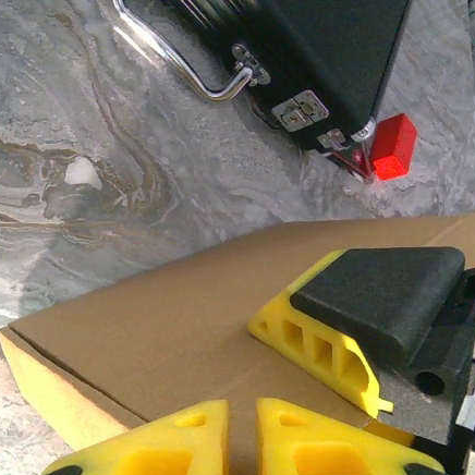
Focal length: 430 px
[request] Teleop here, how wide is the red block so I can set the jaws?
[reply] 1.5 inches.
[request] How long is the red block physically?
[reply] 2.7 inches.
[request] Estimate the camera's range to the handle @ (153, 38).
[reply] 10.8 inches.
